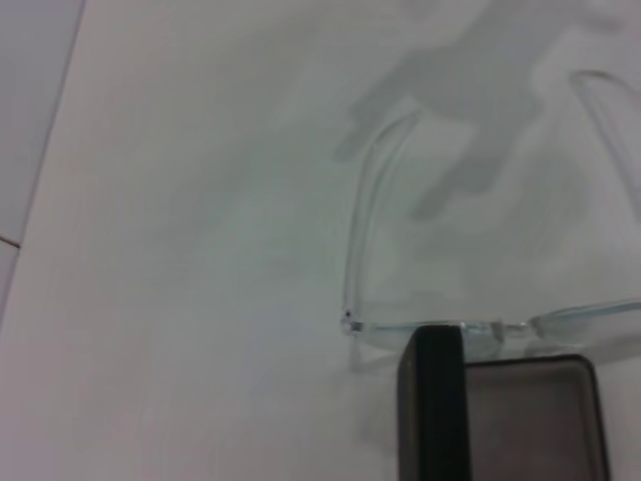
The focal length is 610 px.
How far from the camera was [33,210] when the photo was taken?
1.579ft

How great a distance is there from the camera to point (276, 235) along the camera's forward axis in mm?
386

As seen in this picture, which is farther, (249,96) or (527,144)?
(249,96)

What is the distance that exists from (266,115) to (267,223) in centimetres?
8.7

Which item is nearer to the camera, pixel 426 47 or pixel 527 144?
pixel 527 144

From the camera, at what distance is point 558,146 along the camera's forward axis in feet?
1.077

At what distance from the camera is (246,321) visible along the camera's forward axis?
367 millimetres

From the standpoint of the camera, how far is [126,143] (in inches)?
19.18

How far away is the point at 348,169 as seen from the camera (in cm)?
38.2

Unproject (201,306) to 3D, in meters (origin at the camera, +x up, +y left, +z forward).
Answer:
(-0.040, 0.071, 0.388)

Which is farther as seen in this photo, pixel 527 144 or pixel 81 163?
pixel 81 163

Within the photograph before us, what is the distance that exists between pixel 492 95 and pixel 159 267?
24.1cm

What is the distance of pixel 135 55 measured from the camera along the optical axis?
0.528 meters

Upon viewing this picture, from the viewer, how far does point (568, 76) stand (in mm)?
345

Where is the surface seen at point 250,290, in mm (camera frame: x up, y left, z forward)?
(-29, 39, 376)

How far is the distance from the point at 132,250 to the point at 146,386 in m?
0.108

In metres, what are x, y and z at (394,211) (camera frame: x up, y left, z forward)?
(0.018, -0.047, 0.357)

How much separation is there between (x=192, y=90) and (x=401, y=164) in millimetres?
197

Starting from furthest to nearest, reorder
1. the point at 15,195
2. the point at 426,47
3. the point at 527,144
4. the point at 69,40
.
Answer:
the point at 69,40 → the point at 15,195 → the point at 426,47 → the point at 527,144

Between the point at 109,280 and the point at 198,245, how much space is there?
0.236 feet

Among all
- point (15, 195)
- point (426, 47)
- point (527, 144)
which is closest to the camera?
point (527, 144)

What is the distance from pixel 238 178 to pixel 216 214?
29mm

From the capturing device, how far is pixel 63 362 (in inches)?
15.98
